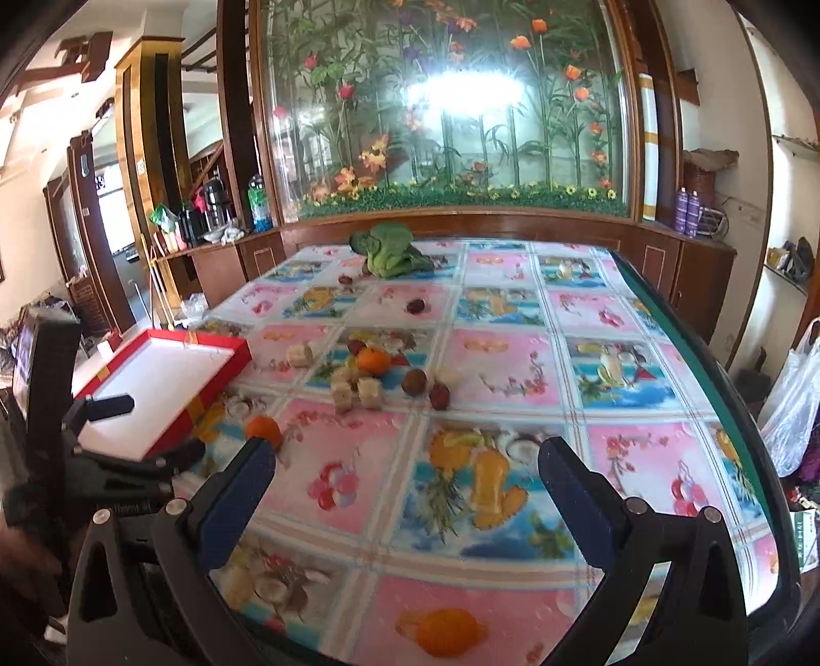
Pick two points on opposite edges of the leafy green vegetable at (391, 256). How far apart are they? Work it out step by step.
Physical size ≈ 9.7 cm
Endpoints: (385, 222), (395, 276)
Size in the image = √((395 − 385)² + (276 − 222)²) = 55 px
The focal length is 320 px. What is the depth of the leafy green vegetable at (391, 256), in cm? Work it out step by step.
Depth = focal length × physical size / size in the image = 320 × 9.7 / 55 = 56.4 cm
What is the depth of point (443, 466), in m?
0.219
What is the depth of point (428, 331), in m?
0.380
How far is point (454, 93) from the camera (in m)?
0.991
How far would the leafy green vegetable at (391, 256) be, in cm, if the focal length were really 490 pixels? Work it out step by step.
Depth = focal length × physical size / size in the image = 490 × 9.7 / 55 = 86.4 cm
